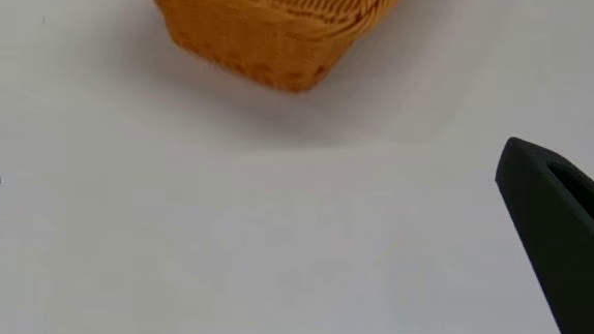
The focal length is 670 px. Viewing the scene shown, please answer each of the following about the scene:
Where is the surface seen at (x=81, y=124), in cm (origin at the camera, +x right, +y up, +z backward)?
(-15.1, 3.0, -45.2)

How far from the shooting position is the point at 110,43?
20.08 inches

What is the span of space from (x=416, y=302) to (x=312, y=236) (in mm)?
73

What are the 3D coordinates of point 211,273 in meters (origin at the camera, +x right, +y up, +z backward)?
(-0.051, -0.063, -0.389)

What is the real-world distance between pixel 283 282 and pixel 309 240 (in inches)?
1.43

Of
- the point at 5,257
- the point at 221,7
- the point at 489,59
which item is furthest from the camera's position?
the point at 489,59

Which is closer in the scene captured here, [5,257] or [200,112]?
[5,257]

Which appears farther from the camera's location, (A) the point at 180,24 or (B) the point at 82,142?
(A) the point at 180,24

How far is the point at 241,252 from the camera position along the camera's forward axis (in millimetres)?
402

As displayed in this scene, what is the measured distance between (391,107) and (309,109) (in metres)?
0.061

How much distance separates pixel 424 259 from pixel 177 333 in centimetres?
15.8

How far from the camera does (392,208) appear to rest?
0.441m

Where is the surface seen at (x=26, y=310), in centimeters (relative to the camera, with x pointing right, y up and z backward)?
(-15.1, -8.1, -35.5)

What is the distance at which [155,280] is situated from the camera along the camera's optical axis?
1.246 ft

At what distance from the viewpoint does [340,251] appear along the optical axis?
413mm

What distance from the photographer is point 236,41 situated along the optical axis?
46.9cm

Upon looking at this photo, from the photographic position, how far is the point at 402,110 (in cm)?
50.4

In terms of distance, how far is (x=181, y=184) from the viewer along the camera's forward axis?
43.0 cm

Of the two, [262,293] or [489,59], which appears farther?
[489,59]

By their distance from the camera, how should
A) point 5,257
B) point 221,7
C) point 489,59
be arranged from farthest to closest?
point 489,59 → point 221,7 → point 5,257

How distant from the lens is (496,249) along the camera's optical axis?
0.431 meters

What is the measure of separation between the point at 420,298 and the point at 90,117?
0.822 feet

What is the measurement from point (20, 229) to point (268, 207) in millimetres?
155
